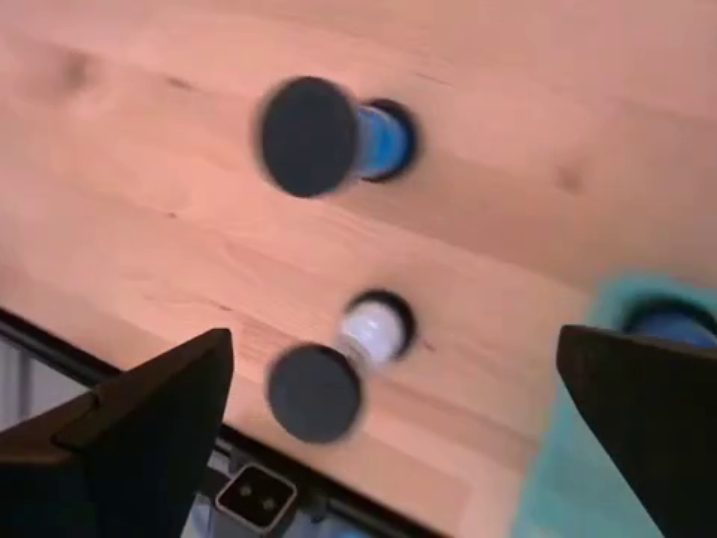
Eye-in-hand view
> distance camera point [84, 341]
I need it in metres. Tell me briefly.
Measured from the camera, point [84, 341] is 0.402m away.
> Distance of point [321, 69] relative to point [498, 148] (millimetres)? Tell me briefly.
The segment joining point [498, 148] and point [321, 69] has a length of 111mm.
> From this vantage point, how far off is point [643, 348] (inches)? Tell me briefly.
From the lens, point [643, 348] is about 3.3in away.
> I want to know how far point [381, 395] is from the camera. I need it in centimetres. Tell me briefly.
Looking through the camera, point [381, 395] is about 31.3cm away.
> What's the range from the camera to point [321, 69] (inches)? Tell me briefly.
The z-distance from the camera to point [321, 69] is 11.0in.
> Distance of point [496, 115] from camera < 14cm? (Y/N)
N.
